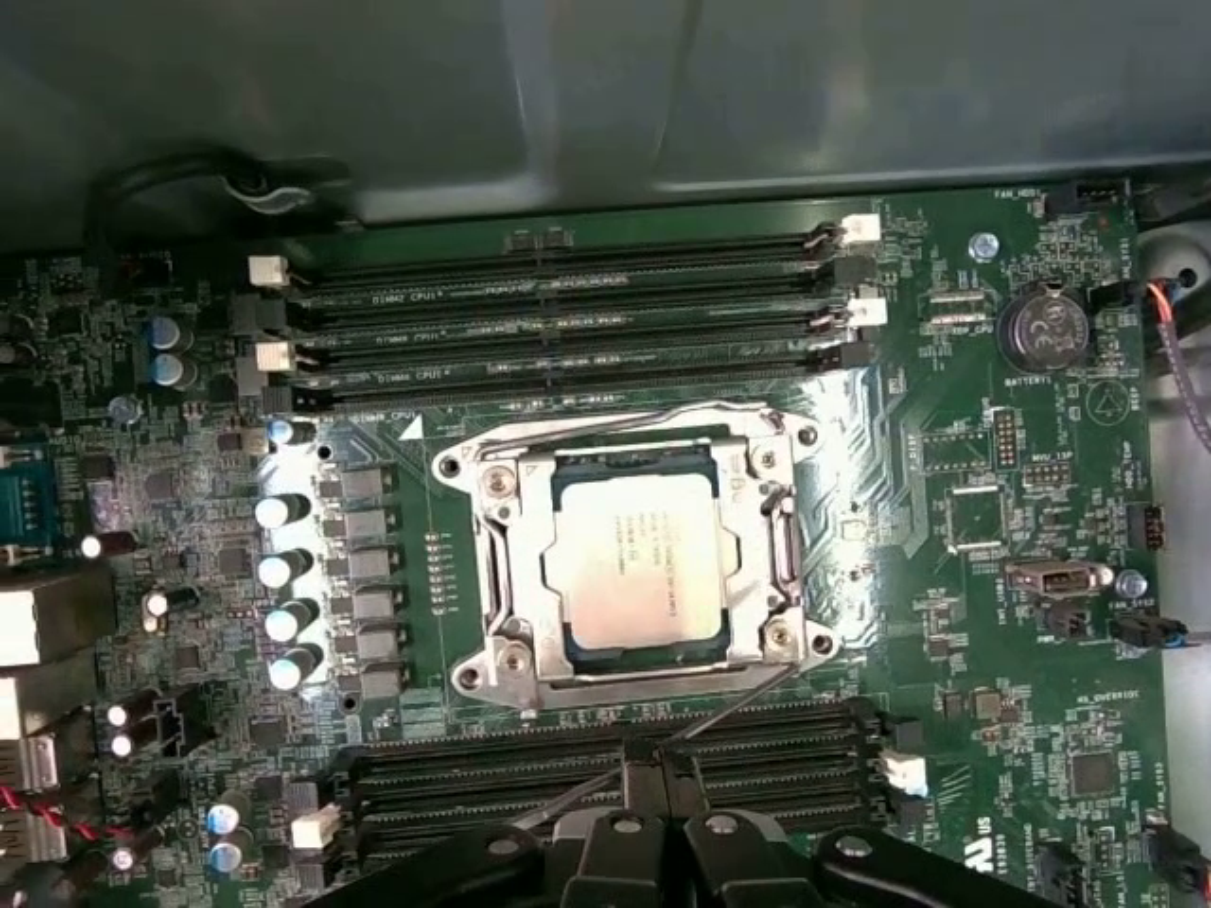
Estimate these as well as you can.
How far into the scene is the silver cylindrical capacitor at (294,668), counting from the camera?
approximately 18.7 cm
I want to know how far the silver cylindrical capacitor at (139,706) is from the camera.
approximately 18.6 cm
